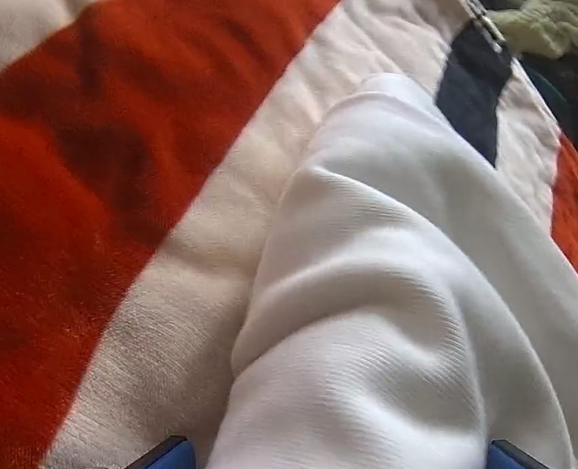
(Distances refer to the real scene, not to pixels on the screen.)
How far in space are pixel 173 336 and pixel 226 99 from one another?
11.0cm

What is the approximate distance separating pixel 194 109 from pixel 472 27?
50.1 cm

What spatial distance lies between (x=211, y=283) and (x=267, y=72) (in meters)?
0.12

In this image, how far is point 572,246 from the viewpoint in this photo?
537mm

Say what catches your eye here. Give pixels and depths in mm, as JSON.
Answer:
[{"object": "big bed", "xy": [1, 140], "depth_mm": 139}, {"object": "white sweater", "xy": [391, 275], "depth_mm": 140}]

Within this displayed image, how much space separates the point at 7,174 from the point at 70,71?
4.9 centimetres

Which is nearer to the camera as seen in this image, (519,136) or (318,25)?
(318,25)

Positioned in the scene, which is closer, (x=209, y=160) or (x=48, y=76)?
(x=48, y=76)

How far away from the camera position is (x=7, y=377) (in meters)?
0.12

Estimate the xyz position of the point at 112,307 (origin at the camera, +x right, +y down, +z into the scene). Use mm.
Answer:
(-56, 21, 151)

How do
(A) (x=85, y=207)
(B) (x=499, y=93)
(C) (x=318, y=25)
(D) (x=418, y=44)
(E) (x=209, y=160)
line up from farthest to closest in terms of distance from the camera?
(B) (x=499, y=93), (D) (x=418, y=44), (C) (x=318, y=25), (E) (x=209, y=160), (A) (x=85, y=207)

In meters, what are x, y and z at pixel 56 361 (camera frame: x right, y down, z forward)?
(-0.068, 0.034, 0.132)

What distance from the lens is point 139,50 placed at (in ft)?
0.63

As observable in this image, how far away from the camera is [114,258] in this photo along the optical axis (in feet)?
0.51

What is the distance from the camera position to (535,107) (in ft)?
2.02

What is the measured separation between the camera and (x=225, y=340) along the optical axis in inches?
6.84

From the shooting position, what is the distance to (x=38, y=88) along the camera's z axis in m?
0.15

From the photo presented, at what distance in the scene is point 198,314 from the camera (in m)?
0.17
